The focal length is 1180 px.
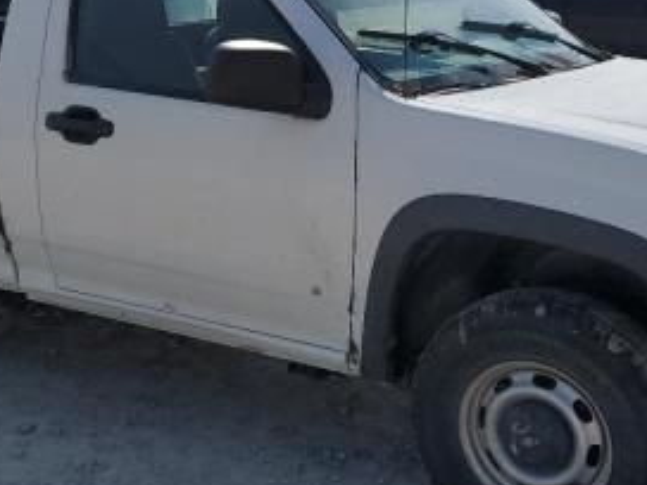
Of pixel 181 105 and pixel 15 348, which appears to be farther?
pixel 15 348

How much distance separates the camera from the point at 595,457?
136 inches

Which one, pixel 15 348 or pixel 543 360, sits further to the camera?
pixel 15 348

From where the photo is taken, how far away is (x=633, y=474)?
10.8ft

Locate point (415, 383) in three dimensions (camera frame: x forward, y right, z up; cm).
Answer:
(364, 28, -44)

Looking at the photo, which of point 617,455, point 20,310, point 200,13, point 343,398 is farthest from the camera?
point 20,310

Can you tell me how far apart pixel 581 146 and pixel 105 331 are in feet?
9.47

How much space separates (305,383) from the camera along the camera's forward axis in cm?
489

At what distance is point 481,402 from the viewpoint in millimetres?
3573

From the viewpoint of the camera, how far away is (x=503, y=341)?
11.2 ft

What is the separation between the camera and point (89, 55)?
164 inches

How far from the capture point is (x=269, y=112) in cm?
369

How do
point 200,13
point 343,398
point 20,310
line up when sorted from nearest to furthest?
point 200,13
point 343,398
point 20,310

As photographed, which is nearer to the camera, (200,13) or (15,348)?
(200,13)

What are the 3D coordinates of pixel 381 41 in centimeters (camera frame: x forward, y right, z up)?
(376, 18, 64)

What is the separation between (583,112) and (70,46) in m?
1.82

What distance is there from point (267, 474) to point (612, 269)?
1.44 metres

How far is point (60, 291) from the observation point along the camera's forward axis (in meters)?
4.40

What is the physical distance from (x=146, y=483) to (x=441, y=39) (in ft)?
5.95

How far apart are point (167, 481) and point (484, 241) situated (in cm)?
139

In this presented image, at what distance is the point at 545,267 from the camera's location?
11.9 ft

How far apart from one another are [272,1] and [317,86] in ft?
1.21

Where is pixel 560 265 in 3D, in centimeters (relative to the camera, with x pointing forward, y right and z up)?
(360, 72, -7)
